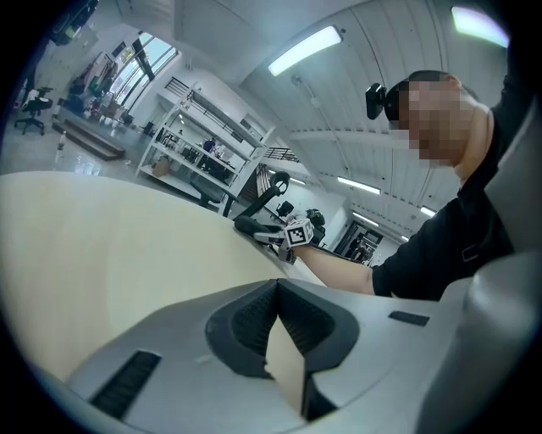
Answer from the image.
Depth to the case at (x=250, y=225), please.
About 45.7 centimetres.
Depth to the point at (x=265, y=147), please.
About 274.7 centimetres.
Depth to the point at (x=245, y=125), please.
About 754.3 centimetres.
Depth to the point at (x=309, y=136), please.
About 276.0 centimetres.
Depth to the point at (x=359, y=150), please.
About 227.1 centimetres.
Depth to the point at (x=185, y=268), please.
About 18.9 centimetres.
